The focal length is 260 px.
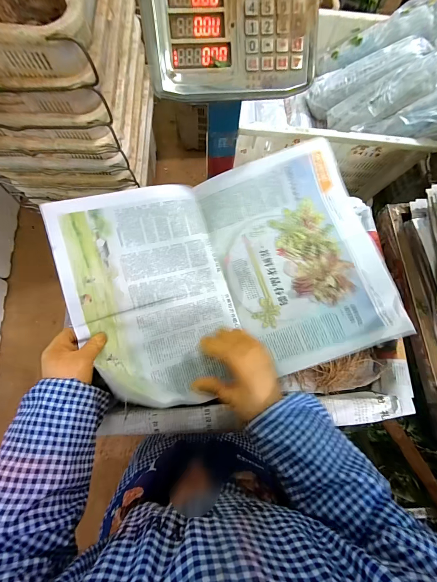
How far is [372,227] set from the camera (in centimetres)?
55.5

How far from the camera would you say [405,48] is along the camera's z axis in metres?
0.750

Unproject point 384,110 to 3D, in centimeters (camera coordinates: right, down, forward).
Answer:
(48.3, -52.7, 77.2)

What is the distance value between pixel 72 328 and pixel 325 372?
441mm

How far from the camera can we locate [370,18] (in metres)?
0.847

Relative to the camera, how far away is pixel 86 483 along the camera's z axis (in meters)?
0.346

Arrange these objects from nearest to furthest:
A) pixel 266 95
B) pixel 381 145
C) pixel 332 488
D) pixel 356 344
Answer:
pixel 332 488 → pixel 266 95 → pixel 356 344 → pixel 381 145

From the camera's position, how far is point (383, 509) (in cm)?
29.8

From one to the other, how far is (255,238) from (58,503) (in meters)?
0.478

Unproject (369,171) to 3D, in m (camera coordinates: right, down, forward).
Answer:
(0.497, -0.395, 0.872)

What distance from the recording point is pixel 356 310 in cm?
46.0

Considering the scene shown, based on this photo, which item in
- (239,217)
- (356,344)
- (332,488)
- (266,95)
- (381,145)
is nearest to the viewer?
(332,488)

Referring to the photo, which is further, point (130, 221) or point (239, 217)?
point (239, 217)

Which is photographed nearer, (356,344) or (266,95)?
(266,95)

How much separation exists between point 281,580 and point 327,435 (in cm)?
19.2

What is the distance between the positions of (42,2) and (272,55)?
3.863ft

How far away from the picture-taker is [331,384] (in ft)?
1.609

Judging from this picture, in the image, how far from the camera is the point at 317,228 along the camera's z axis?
0.497 metres

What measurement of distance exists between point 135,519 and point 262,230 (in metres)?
0.459

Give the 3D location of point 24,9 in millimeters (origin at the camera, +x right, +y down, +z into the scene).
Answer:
(-716, -1041, 977)

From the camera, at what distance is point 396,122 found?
0.744 meters

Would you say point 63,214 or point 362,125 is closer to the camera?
point 63,214

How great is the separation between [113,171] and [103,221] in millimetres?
547
